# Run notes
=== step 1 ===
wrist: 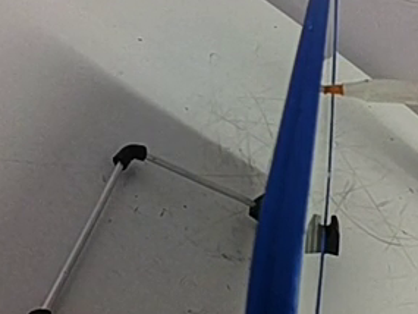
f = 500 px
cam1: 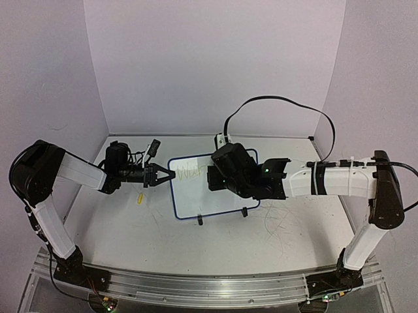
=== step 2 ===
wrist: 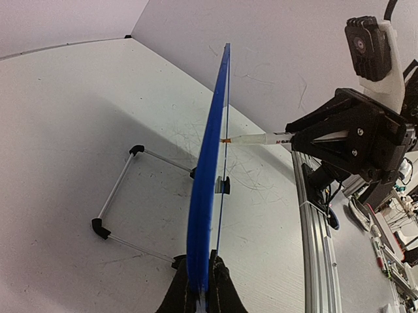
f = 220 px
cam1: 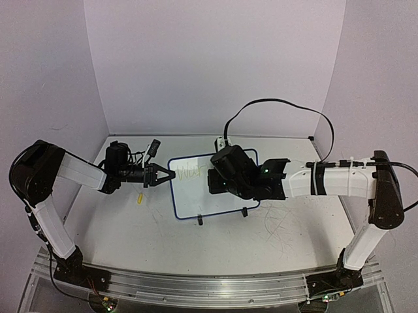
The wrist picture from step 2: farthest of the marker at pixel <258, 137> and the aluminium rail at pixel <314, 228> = aluminium rail
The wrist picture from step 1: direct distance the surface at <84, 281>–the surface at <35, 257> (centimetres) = 3
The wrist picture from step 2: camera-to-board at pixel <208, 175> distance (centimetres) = 6
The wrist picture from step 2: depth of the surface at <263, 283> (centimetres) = 28
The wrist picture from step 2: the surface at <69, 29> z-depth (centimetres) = 44
